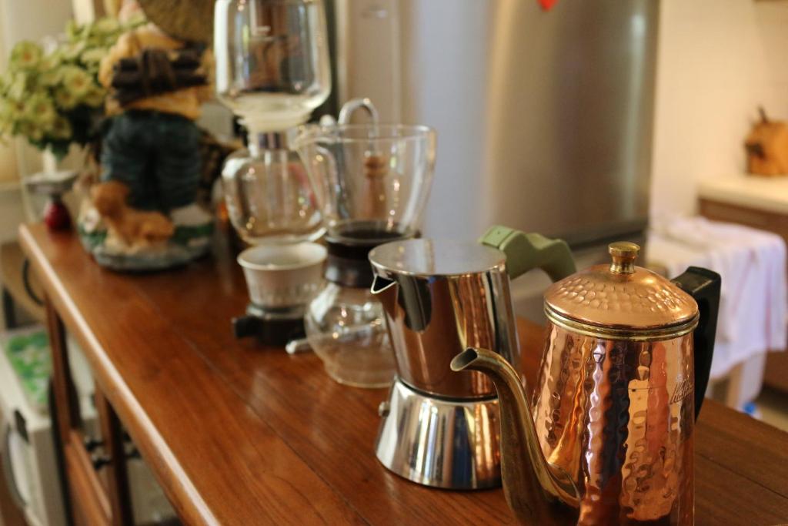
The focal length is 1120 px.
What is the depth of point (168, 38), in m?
1.450
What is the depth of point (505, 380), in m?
0.716
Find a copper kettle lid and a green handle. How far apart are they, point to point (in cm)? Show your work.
Copper kettle lid: at (622, 299), depth ≈ 71.0 cm
Green handle: at (530, 252), depth ≈ 90.9 cm
Offset in the image plane ≈ 4.6 cm
Depth offset = 90.9 - 71.0 = 19.9 cm
Straight-line distance = √(offset in the image plane² + depth offset²) = √(4.6² + 19.9²) = 20.4 cm
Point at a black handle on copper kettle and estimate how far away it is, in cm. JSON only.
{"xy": [705, 325], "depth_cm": 76.9}
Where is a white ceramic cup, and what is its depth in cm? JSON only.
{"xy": [283, 273], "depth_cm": 115.8}
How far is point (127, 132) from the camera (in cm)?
138.9
